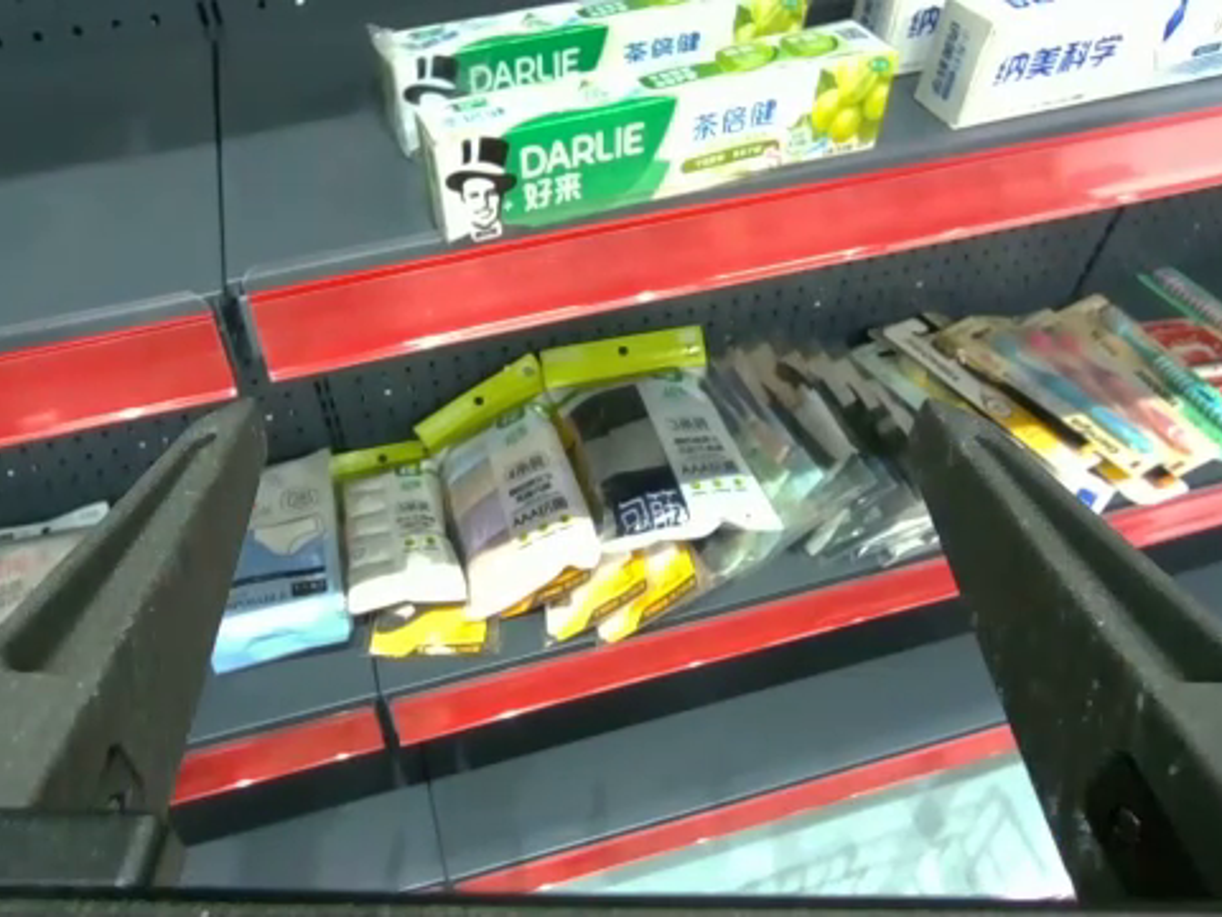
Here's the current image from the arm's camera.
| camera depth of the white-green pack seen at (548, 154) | 36.4 centimeters |
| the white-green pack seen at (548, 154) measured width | 5.3 centimeters |
